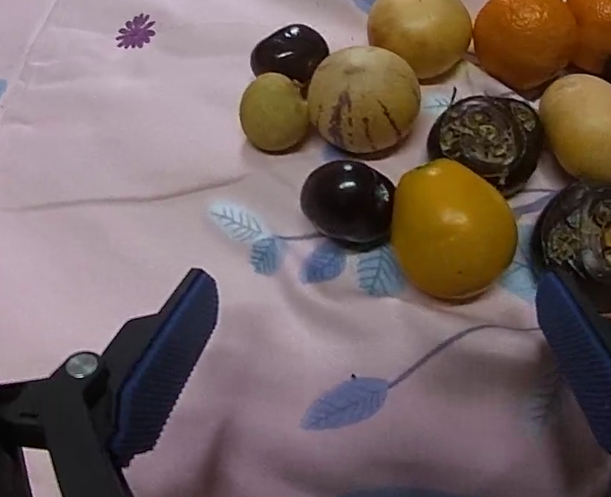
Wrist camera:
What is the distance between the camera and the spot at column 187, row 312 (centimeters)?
10.7 centimeters
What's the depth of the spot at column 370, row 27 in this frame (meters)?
0.174 meters
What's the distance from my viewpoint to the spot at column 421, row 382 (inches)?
5.1 inches
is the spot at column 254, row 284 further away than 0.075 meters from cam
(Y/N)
Y
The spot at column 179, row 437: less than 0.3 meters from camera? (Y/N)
Y
